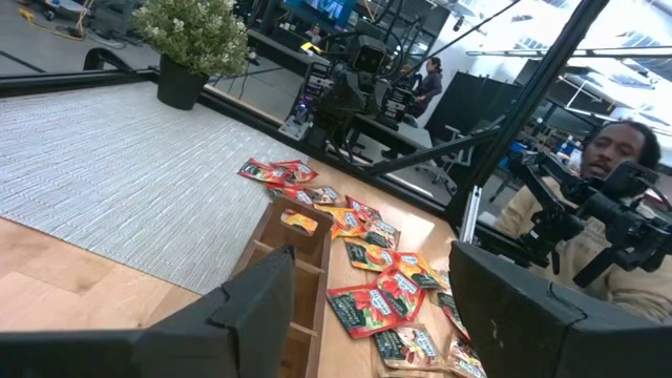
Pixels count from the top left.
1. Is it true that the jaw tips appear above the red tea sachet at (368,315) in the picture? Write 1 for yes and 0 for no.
1
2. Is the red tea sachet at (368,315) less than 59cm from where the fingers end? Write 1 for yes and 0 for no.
1
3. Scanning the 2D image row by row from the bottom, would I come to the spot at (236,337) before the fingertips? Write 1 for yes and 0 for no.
1
